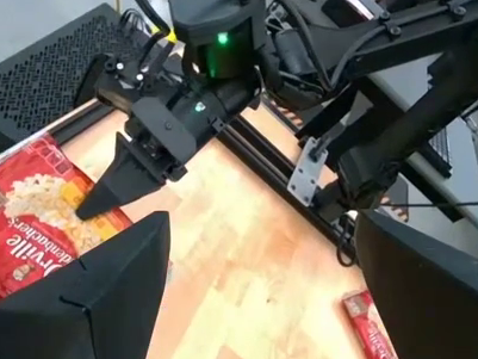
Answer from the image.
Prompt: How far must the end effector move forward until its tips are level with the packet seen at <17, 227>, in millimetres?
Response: Around 202 millimetres

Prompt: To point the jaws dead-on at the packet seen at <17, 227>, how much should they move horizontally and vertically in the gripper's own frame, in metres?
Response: Left: 0.197 metres, down: 0.113 metres

